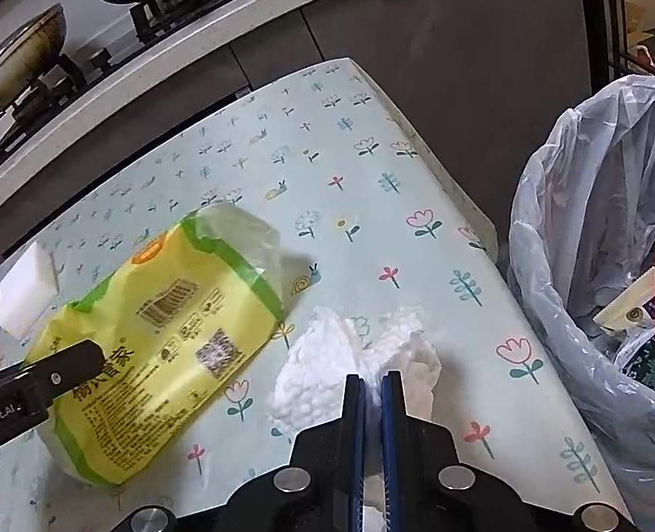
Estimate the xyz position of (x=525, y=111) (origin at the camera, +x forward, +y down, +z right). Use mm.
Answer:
(819, -313, 389)

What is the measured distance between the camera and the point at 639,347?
29.6 centimetres

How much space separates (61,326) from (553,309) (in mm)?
237

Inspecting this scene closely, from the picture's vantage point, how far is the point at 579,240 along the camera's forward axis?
280 millimetres

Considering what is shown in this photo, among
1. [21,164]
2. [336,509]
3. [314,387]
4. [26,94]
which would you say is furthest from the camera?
[26,94]

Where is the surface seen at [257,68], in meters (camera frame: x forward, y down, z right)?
(0.665, -0.306, -0.114)

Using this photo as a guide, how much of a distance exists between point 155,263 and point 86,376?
6.8 cm

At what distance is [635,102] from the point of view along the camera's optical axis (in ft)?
0.776

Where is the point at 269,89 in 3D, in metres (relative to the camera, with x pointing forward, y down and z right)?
(0.476, -0.192, -0.066)

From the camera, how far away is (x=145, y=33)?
2.505 feet

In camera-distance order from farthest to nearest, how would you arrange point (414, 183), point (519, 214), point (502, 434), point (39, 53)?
point (39, 53)
point (414, 183)
point (519, 214)
point (502, 434)

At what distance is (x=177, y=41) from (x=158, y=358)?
55.2 centimetres

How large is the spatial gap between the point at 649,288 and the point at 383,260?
0.280 m

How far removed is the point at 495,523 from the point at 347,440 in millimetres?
39

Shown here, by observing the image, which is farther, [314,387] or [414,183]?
[414,183]

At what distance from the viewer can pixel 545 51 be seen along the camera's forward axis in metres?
0.731

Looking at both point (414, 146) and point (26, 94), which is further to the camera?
point (26, 94)

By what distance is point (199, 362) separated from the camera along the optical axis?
22.7cm

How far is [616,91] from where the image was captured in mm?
235

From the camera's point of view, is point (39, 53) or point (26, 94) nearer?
point (39, 53)

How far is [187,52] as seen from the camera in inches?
23.89

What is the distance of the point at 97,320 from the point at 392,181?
19.1 cm

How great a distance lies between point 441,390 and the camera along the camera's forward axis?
0.184 m
